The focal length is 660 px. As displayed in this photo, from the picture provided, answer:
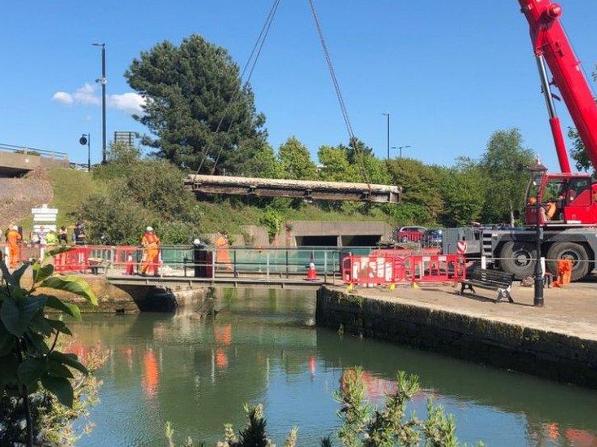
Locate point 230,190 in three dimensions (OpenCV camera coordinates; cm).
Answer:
(-365, -175, 3533)

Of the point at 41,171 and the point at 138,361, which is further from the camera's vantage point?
the point at 41,171

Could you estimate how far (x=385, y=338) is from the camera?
1586cm

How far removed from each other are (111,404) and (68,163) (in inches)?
1250

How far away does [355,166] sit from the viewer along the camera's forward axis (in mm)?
58664

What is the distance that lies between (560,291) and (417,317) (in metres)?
5.30

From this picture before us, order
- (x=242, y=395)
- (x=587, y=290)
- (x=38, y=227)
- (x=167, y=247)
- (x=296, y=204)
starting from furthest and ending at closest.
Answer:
(x=296, y=204)
(x=38, y=227)
(x=167, y=247)
(x=587, y=290)
(x=242, y=395)

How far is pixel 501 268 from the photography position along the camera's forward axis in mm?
20365

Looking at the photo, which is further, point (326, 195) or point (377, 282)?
point (326, 195)

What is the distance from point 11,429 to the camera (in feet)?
14.1

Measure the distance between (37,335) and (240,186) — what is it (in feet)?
106

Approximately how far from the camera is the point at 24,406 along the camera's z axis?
409 cm

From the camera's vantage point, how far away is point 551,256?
19.8 metres

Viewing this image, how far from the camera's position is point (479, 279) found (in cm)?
1692

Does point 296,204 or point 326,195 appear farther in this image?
point 296,204

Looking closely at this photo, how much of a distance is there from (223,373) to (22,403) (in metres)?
9.32

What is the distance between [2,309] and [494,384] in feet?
33.5

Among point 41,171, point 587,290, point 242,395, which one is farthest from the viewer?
point 41,171

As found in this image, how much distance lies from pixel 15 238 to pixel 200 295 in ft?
21.7

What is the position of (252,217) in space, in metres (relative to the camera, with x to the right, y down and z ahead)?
(-2.87, -0.36, 41.06)

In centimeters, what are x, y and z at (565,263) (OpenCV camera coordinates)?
(780, 117, 1895)

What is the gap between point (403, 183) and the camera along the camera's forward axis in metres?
58.6

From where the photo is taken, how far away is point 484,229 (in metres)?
21.1
